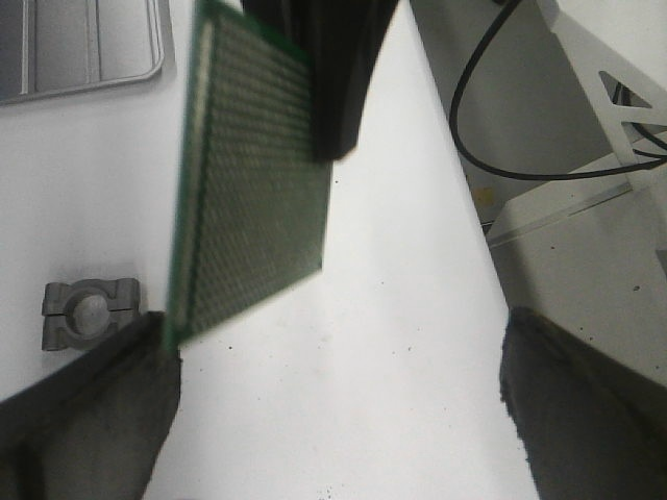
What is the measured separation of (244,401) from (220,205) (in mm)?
237

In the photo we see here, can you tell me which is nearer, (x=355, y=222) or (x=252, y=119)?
(x=252, y=119)

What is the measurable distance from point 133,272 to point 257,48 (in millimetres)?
260

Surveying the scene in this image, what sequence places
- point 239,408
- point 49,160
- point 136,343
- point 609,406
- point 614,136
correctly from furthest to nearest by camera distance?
point 614,136
point 49,160
point 239,408
point 136,343
point 609,406

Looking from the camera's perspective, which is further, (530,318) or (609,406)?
(530,318)

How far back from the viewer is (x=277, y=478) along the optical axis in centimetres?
27.6

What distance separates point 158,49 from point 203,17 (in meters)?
0.33

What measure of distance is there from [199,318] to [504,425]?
0.26m

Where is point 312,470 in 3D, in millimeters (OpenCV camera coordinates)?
(-12, 131, 277)

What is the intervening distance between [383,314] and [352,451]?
0.252 ft

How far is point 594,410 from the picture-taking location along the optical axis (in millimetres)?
76

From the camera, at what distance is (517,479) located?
10.78 inches

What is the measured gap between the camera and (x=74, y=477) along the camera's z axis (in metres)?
0.07

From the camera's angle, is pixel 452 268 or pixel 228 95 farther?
pixel 452 268

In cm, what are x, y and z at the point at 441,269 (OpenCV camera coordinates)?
(6.5, 2.6, 31.2)

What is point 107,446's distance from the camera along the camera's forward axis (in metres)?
0.08

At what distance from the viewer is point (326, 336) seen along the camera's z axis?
29.9cm

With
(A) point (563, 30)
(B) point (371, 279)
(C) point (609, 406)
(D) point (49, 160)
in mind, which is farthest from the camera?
(A) point (563, 30)

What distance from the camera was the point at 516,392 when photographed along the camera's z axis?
103 mm

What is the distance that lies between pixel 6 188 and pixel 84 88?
8.3cm

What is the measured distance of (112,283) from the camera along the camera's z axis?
0.30 m

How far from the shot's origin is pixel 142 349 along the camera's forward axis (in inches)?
3.64

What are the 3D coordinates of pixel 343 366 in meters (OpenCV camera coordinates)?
(0.005, 0.080, 0.294)
